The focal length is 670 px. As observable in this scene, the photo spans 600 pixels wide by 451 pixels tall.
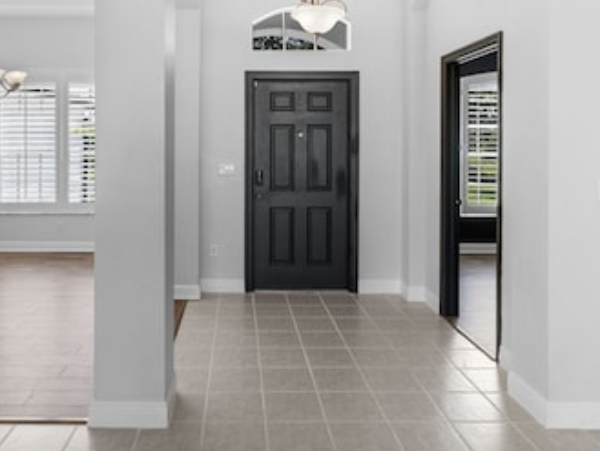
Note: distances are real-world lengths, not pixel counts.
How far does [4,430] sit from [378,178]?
4.12m

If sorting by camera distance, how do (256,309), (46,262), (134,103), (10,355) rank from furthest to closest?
(46,262) → (256,309) → (10,355) → (134,103)

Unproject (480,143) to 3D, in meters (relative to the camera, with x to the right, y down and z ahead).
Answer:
(2.56, -1.18, 9.59)

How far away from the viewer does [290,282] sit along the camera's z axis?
21.7 feet

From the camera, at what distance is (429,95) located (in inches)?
231

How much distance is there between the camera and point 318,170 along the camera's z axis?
6.52 m

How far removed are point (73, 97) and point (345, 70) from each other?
434 cm

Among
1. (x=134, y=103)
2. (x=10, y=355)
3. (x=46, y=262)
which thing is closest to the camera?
(x=134, y=103)

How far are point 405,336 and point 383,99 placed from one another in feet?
7.98

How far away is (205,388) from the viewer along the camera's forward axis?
3.96 metres

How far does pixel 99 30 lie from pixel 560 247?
2.57 metres

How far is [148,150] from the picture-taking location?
3324 millimetres

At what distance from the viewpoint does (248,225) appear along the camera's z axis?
647 cm

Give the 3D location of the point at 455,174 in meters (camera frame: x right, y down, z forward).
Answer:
(1.28, -0.43, 5.58)

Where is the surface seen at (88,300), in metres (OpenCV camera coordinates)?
(-1.98, 0.69, 6.26)

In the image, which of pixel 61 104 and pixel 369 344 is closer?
pixel 369 344

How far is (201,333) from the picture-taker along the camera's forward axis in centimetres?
511

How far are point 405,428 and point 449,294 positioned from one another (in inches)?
94.2

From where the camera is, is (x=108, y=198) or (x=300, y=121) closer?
(x=108, y=198)

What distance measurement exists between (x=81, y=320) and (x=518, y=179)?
364 cm

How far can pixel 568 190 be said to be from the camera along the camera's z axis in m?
3.43

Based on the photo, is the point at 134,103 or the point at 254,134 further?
the point at 254,134

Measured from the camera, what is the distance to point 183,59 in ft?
19.8
